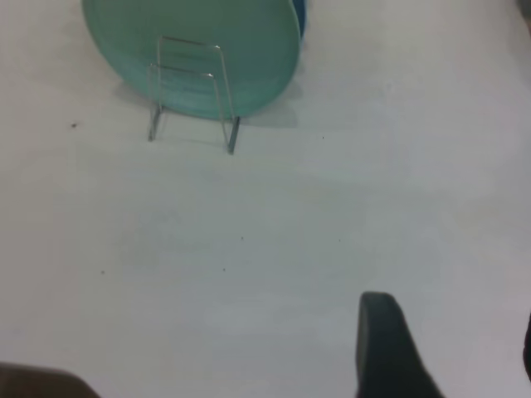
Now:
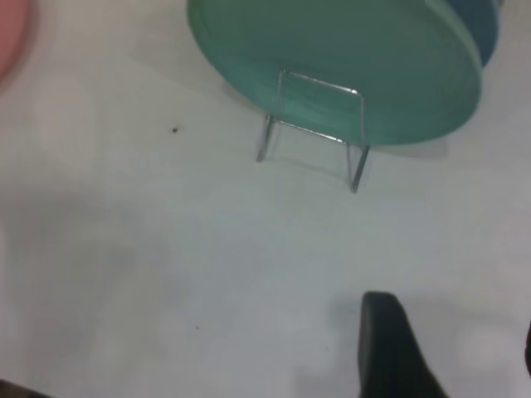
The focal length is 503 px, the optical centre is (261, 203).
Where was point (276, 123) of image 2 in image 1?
[163, 114]
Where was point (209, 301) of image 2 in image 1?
[114, 249]
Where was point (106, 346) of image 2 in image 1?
[13, 300]
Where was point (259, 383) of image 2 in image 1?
[166, 307]
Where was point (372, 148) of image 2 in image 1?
[242, 122]
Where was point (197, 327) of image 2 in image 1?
[103, 272]
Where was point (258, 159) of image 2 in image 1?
[149, 139]
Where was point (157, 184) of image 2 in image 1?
[59, 165]
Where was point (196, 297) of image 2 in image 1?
[101, 247]
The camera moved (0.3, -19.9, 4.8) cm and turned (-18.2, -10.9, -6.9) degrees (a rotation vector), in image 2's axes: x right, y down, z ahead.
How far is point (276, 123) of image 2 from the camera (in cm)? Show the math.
Same point in image 1: (163, 114)
Lens distortion: small
Corrected for the turn = (163, 114) rotated by (18.2, 10.9, 6.9) degrees = (278, -71)
Shift in y = -71 - 123 = -194 px
Pixels from centre = -71 - 203 = -274 px
Depth = (focal length · move down - pixels from centre · move ahead) / shift = (503 · (-19.9) - (-274) · 4.8) / (-194) = (-10009.7 - (-1315.2)) / (-194) = -8694.5 / (-194) = 44.8 cm
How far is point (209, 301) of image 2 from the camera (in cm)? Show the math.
Same point in image 1: (114, 249)
Lens distortion: small
Corrected for the turn = (114, 249) rotated by (18.2, 10.9, 6.9) degrees = (217, 76)
Shift in y = 76 - 301 = -225 px
Pixels from centre = 76 - 203 = -127 px
Depth = (focal length · move down - pixels from centre · move ahead) / shift = (503 · (-19.9) - (-127) · 4.8) / (-225) = (-10009.7 - (-609.6)) / (-225) = -9400.1 / (-225) = 41.8 cm
